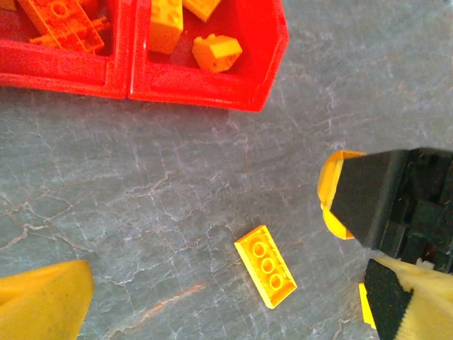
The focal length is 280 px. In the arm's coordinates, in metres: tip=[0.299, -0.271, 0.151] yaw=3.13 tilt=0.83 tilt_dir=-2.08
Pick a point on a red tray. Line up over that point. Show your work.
Red tray: at (172, 78)
Going straight down, the gripper lands at: (145, 258)
Error right in the image ≈ 0.003 m
Error up in the image ≈ 0.134 m
Image right, in the arm's axes = (cos(yaw), sin(yaw)) = (cos(3.13), sin(3.13)) = (-1.000, 0.012)
Image up, in the arm's axes = (-sin(yaw), cos(yaw)) = (-0.012, -1.000)
Move = error right × image right + error up × image up = 0.003 × (-1.000, 0.012) + 0.134 × (-0.012, -1.000) = (-0.005, -0.134) m
Target = tip + move = (0.299, -0.271) + (-0.005, -0.134) = (0.294, -0.405) m
Distance to move = √((-0.005)² + (-0.134)²) = 0.134 m
Lined up already (within 0.02 m)? 0.134 ≥ 0.02, so no
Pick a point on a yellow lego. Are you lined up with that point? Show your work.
Yellow lego: at (262, 258)
Going straight down, the gripper lands at: (145, 258)
Error right in the image ≈ 0.101 m
Error up in the image ≈ -0.002 m
Image right, in the arm's axes = (cos(yaw), sin(yaw)) = (cos(3.13), sin(3.13)) = (-1.000, 0.012)
Image up, in the arm's axes = (-sin(yaw), cos(yaw)) = (-0.012, -1.000)
Move = error right × image right + error up × image up = 0.101 × (-1.000, 0.012) + (-0.002) × (-0.012, -1.000) = (-0.101, 0.003) m
Target = tip + move = (0.299, -0.271) + (-0.101, 0.003) = (0.198, -0.268) m
Distance to move = √((-0.101)² + 0.003²) = 0.101 m
Lined up (within 0.02 m)? 0.101 ≥ 0.02, so no
